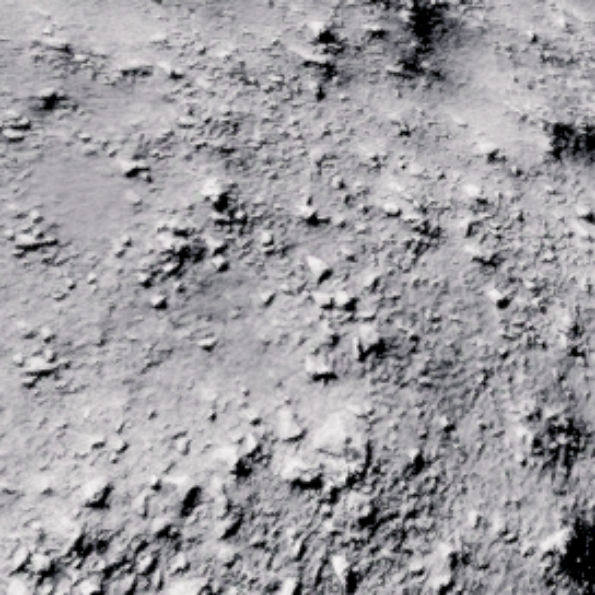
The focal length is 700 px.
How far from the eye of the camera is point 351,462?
6.41ft

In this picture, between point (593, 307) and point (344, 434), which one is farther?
point (593, 307)

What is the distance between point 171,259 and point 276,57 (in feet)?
4.11

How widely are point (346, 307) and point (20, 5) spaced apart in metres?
1.56

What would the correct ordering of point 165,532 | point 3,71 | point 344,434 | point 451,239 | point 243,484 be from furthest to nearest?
point 451,239, point 3,71, point 344,434, point 243,484, point 165,532

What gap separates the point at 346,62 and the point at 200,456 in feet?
6.65

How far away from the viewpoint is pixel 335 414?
2.02 m

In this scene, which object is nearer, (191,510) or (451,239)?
(191,510)

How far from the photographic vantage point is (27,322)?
5.71 feet

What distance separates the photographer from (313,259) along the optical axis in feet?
7.58

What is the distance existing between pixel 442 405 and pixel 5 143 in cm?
154

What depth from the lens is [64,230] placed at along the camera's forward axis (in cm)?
193

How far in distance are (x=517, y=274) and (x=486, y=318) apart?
0.33 metres

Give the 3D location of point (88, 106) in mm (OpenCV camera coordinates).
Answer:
(-694, -640, 2229)

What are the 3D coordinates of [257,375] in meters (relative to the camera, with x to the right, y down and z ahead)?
(-0.12, 0.20, 1.97)

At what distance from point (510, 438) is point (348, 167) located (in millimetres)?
1118

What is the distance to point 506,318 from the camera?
2.59m

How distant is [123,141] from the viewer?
2216mm

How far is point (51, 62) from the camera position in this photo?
226 cm

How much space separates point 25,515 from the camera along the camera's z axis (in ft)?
4.97

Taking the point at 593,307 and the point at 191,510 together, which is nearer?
the point at 191,510

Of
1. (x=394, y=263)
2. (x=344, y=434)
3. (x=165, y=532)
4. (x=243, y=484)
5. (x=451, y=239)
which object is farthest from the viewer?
(x=451, y=239)

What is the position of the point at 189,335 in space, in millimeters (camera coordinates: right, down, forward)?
(-301, 94, 1935)
